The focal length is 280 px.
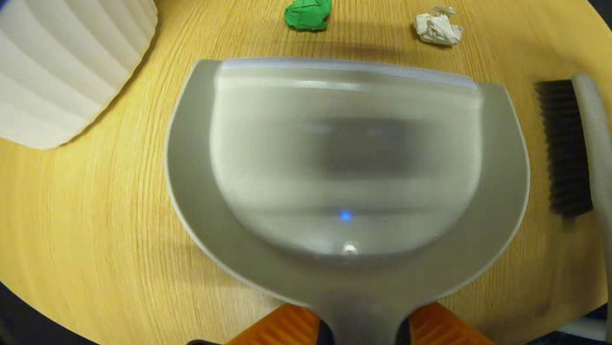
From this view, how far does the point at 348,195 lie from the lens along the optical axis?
15.7 centimetres

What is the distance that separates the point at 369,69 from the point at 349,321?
157mm

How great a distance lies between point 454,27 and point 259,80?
0.510 ft

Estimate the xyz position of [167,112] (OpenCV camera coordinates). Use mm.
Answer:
(-97, -46, 171)

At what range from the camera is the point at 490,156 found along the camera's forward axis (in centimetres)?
14.6

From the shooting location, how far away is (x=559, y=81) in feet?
0.543

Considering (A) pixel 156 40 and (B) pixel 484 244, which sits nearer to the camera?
(B) pixel 484 244

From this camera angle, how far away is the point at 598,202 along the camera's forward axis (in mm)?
115

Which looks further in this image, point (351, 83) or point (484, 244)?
point (351, 83)

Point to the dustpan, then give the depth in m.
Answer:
(348, 162), 0.161 m

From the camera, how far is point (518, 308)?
0.479 ft

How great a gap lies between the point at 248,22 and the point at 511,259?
0.952 feet

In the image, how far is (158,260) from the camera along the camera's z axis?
15.3 centimetres

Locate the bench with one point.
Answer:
[66, 223]

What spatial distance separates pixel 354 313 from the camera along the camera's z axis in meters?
0.103

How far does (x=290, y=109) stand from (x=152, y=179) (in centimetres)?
10.3

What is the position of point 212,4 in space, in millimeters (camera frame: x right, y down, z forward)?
(-91, -162, 191)

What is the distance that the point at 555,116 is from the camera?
172 millimetres
